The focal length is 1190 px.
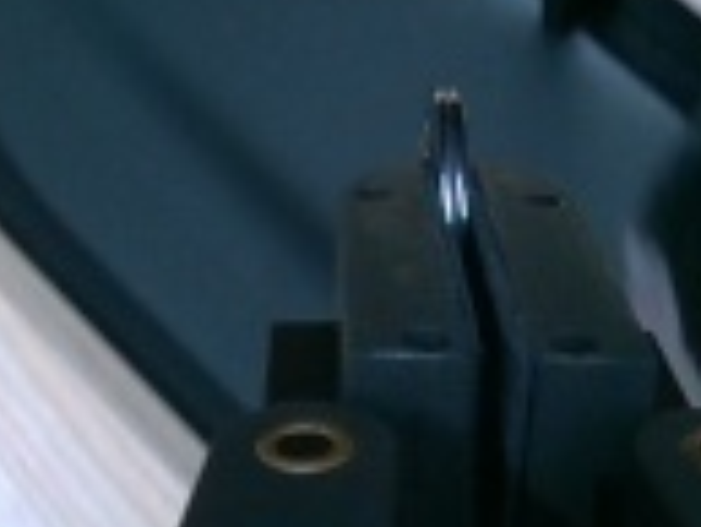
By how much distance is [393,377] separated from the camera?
81 millimetres

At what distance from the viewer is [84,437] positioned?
11.76 inches

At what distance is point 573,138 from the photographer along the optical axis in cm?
30.3

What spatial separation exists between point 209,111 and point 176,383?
0.072 m

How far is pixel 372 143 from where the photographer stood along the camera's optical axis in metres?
0.306

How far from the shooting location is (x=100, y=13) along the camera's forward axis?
31.9 centimetres

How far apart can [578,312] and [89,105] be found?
0.250 meters

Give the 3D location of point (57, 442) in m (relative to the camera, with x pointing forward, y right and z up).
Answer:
(0.299, -0.074, -0.045)

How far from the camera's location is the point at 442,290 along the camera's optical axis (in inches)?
3.52

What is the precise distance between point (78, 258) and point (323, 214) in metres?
0.065

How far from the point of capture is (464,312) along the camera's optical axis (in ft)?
0.284

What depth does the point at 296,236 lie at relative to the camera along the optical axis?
30.3 cm

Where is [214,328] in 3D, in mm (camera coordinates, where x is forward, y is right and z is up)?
(301, -34, -16)

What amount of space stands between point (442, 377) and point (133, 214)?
0.236 m

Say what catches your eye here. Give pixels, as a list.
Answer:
- thin metal ring (448, 154)
